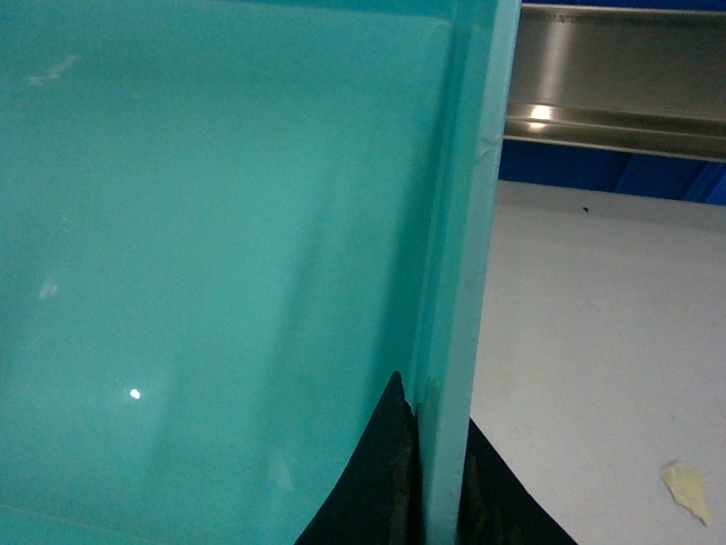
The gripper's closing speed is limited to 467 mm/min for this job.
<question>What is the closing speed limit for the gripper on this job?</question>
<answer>The gripper's closing speed is limited to 467 mm/min.</answer>
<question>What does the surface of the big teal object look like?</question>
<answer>It is smooth and slightly shiny, with a few pale scuffs and a small bright glint.</answer>
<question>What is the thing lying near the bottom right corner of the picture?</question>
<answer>A small cream-coloured scrap</answer>
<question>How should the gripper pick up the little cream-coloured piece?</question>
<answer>Pinch it gently from above</answer>
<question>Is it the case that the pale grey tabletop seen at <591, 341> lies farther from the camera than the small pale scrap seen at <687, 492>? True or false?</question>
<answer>True</answer>
